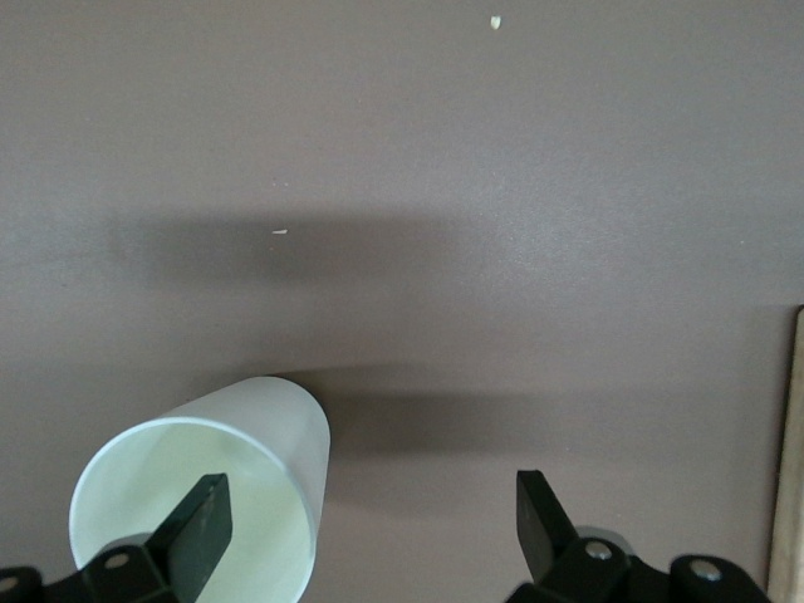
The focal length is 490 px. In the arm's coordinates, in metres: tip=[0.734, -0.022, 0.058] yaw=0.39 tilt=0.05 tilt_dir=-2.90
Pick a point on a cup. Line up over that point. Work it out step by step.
Cup: at (258, 432)
Spot straight below the gripper: (386, 417)
Gap right in the picture ≈ -0.034 m
Gap up in the picture ≈ 0.022 m (as if seen from straight overhead; perspective puts the point's pixel below the landing spot)
Picture right, in the arm's axes = (cos(yaw), sin(yaw)) = (cos(0.39), sin(0.39)) = (0.925, 0.380)
Picture up, in the arm's axes = (-sin(yaw), cos(yaw)) = (-0.380, 0.925)
Move = gap right × picture right + gap up × picture up = -0.034 × (0.925, 0.380) + 0.022 × (-0.380, 0.925) = (-0.040, 0.007) m
New position = tip + move = (0.734, -0.022) + (-0.040, 0.007) = (0.694, -0.015) m
Distance to move = √((-0.040)² + 0.007²) = 0.041 m
Lined up to begin with (within 0.02 m)? 0.041 ≥ 0.02, so no
